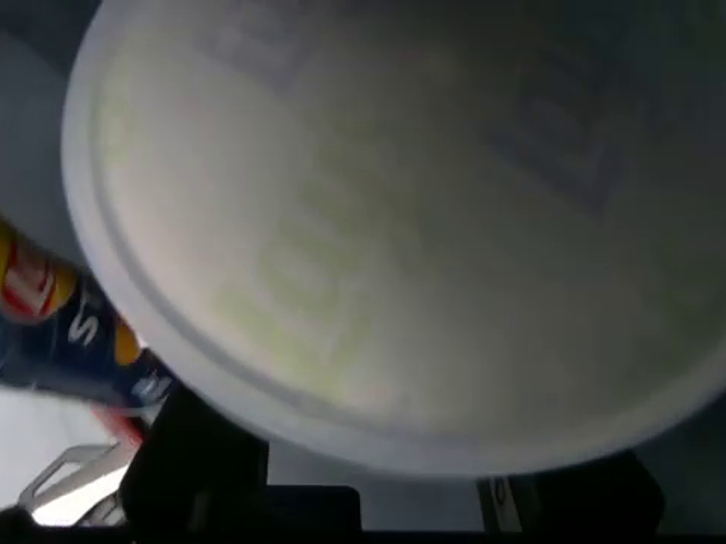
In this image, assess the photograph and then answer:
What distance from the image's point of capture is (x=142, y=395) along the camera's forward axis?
0.741 feet

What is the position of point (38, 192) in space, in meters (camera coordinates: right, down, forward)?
(-0.245, -0.060, 0.349)

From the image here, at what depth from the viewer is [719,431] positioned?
0.992 ft

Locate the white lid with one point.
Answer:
(442, 213)

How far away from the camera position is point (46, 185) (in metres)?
0.352

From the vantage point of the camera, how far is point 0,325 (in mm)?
142

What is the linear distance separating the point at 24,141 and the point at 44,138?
1.5 cm

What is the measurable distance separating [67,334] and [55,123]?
0.280m

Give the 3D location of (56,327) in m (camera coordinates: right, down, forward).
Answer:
(-0.111, 0.020, 0.169)

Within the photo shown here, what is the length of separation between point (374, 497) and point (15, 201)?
32.8 cm

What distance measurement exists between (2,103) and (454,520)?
1.498 feet

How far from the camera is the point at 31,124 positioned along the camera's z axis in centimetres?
37.2

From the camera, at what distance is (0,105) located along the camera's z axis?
37.8 cm

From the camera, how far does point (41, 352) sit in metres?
0.166

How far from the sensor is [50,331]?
0.166 metres
